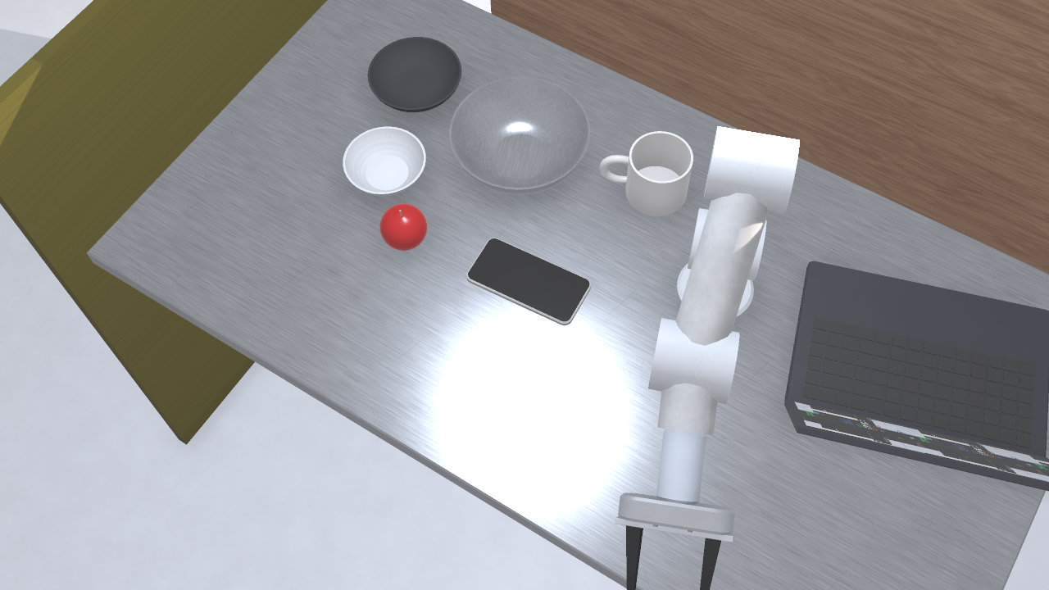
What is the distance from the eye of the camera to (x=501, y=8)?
86.75 inches

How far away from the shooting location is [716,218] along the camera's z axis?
1.081 m

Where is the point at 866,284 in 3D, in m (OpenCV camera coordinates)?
(0.429, -0.013, 1.417)

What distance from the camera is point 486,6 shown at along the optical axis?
9.023 ft

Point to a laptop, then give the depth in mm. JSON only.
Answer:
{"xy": [922, 374], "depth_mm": 1354}

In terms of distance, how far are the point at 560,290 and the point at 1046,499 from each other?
122.6 centimetres

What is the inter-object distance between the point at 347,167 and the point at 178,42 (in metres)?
0.343

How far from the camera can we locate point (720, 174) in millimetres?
1061

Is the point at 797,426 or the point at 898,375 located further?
the point at 898,375

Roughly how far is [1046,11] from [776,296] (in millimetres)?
557

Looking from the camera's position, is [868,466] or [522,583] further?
[522,583]

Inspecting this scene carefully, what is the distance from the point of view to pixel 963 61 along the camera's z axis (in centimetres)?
167.4

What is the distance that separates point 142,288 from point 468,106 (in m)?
0.490

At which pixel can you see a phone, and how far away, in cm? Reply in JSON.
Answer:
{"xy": [529, 281], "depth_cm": 143.3}

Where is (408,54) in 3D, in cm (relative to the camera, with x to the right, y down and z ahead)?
(-16.6, -34.3, 161.2)

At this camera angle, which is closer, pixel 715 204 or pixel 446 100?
pixel 715 204

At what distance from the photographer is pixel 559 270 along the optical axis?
4.725ft

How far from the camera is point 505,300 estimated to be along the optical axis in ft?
4.690

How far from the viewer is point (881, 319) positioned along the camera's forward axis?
1392 mm
